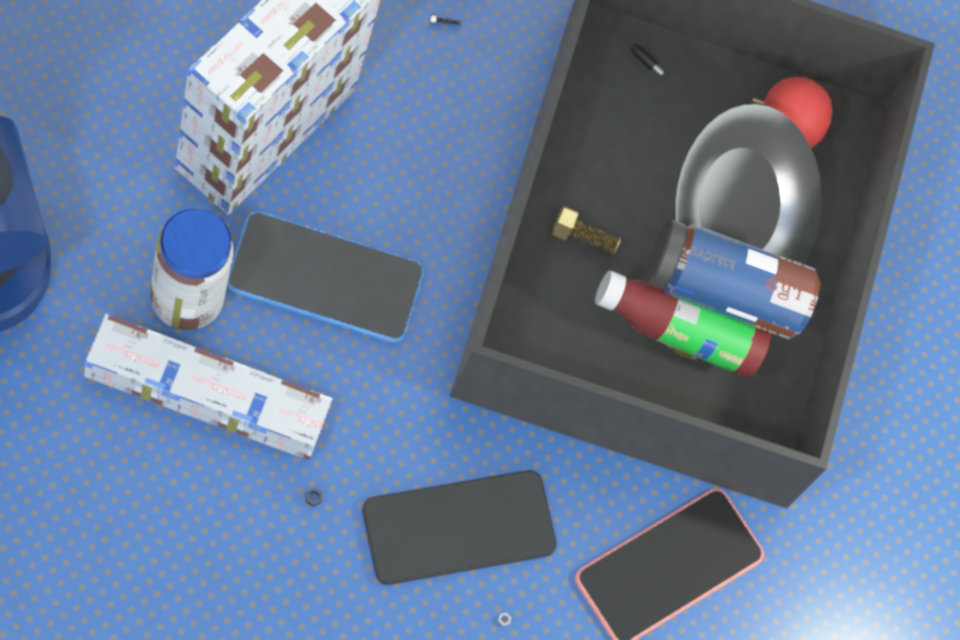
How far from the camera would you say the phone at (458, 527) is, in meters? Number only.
2.22

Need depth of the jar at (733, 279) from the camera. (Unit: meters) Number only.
2.18

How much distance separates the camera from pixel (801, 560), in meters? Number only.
2.26

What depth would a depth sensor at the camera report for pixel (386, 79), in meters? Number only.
2.35

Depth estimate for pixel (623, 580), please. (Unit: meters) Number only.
2.22

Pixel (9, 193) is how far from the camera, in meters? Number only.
2.05

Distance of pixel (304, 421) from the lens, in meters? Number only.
2.19

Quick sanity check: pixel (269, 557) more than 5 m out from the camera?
no

